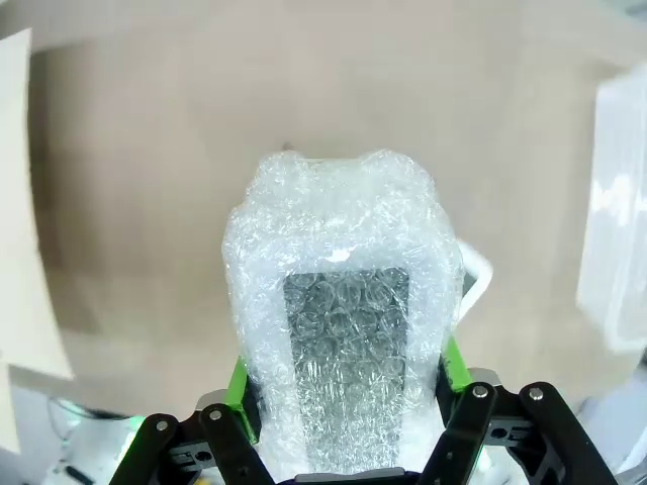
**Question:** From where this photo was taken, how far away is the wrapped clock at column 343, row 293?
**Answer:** The depth is 10.7 cm.

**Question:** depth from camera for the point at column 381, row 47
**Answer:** The point at column 381, row 47 sits about 31.7 cm away.

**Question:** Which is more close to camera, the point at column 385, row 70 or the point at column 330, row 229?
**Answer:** The point at column 330, row 229 is the nearer one.

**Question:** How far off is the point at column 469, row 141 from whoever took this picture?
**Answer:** Looks like 34.4 cm.

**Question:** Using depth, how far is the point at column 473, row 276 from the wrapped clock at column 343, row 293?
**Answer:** approx 26.7 cm

